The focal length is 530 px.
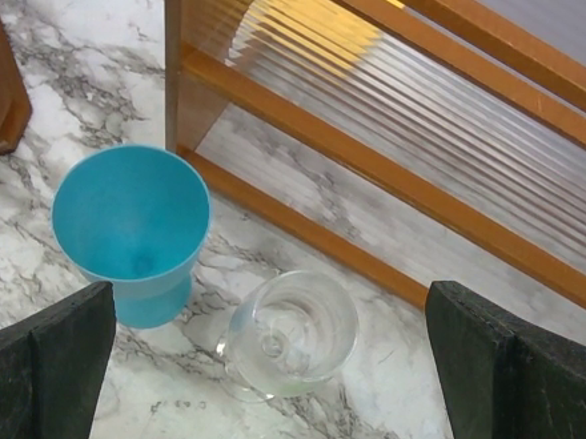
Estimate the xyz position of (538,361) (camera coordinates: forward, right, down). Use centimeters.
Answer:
(8.6, 4.1, 2.4)

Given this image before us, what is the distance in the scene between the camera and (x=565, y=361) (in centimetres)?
8.5

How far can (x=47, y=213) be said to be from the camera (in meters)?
0.441

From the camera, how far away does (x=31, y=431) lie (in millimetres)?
99

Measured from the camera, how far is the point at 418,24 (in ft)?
1.281

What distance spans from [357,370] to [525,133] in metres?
0.316

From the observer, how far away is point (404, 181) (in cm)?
34.3

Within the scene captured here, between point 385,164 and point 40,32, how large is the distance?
370 mm

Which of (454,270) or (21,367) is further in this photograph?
(454,270)

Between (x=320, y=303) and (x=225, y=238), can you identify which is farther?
(x=225, y=238)

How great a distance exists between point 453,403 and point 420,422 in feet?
1.155

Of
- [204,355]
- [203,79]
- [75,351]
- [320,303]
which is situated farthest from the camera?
[204,355]

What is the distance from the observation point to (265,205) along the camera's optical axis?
46.2 centimetres

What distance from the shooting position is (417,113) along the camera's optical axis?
0.556 metres

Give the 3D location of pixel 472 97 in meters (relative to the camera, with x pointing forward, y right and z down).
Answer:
(0.566, 0.194, -0.132)

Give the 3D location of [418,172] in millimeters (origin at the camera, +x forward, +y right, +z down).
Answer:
(530, 127, -48)

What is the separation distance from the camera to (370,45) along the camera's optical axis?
0.571 metres

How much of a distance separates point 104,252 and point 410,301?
262 mm

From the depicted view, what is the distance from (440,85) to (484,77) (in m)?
0.178

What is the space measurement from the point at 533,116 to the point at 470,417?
1.112 ft

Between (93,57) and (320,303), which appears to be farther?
(93,57)

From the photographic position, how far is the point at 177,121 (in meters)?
0.389

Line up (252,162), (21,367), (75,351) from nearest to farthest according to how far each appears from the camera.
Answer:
(21,367)
(75,351)
(252,162)
